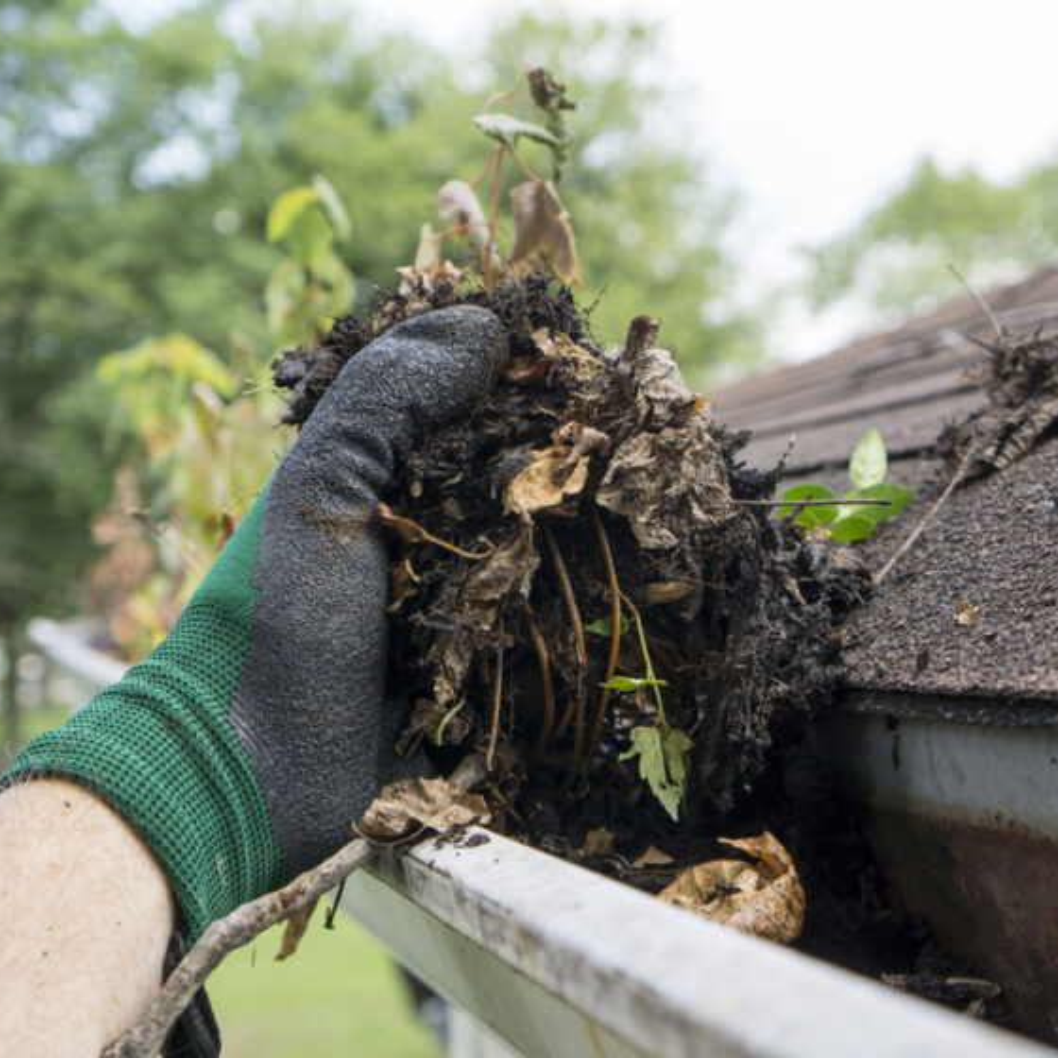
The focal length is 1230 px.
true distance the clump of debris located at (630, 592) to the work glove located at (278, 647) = 88 mm
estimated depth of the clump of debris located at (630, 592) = 311 mm
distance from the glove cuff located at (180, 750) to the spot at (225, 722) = 12 mm
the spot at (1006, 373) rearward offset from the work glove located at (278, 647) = 103 mm
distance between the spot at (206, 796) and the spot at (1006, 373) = 279 mm
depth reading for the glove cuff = 289 mm
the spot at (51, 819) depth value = 276 mm
